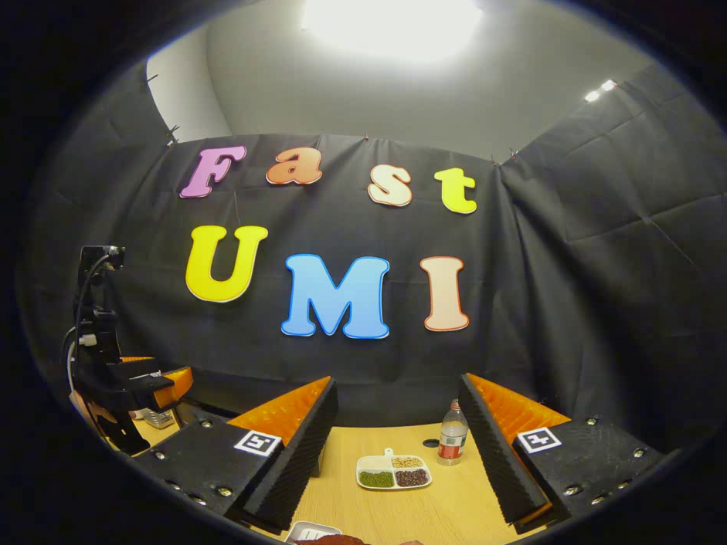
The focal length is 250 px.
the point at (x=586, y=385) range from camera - 52.3cm
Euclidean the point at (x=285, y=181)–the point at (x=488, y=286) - 96.9cm
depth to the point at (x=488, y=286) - 91.0cm
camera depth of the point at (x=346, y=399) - 66.6cm
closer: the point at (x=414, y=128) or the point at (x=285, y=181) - the point at (x=285, y=181)
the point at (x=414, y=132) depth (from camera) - 206.6cm
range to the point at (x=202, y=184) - 87.6cm
